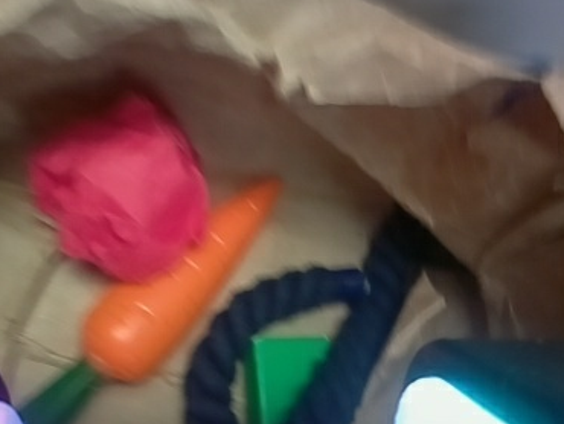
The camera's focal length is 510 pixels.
Query: The red paper at (116, 188) or point (6, 25): which one is farther away from the camera? Tell me briefly.
Result: My answer is the red paper at (116, 188).
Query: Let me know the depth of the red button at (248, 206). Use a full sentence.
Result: I don't see the red button anywhere in the frame.
Query: distance between point (508, 73) and point (252, 382)? Tell me briefly.
Result: Around 119 millimeters, point to point.
